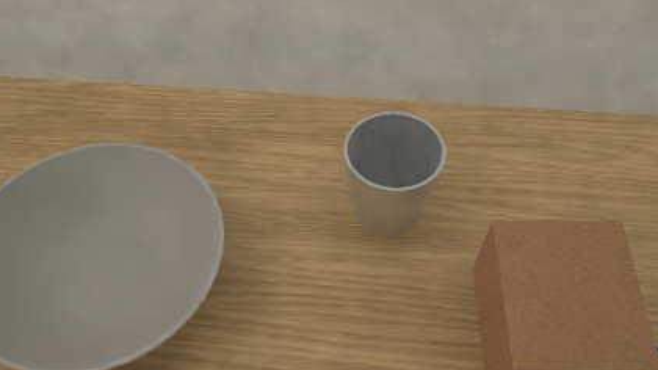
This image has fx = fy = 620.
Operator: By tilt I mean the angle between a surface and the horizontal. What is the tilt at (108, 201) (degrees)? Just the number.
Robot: 39
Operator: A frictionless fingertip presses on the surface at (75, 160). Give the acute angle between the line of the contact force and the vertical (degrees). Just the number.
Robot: 68
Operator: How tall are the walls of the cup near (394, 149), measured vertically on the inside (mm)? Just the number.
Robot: 70
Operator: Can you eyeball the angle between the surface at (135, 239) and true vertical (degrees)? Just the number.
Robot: 87
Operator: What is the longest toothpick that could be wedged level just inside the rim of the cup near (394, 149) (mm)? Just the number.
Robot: 64
